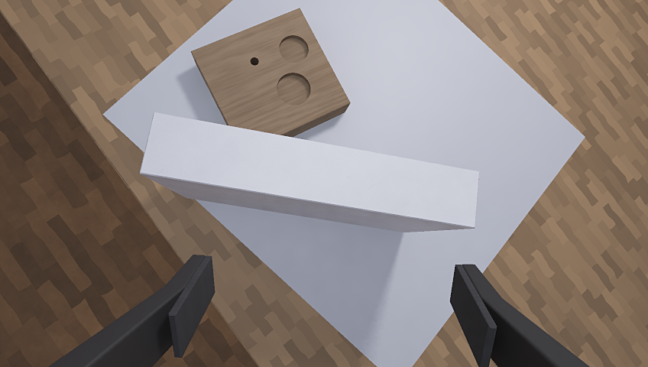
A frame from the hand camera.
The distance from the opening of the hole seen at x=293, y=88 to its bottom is 7 millimeters.
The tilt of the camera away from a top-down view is 12 degrees.
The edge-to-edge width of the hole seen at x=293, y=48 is 30 millimeters.
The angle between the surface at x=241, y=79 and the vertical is 90 degrees.
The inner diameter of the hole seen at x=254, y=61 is 9 millimeters.
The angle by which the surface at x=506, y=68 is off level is 1 degree.
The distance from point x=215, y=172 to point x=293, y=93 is 172 millimeters.
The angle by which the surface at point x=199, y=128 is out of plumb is 90 degrees.
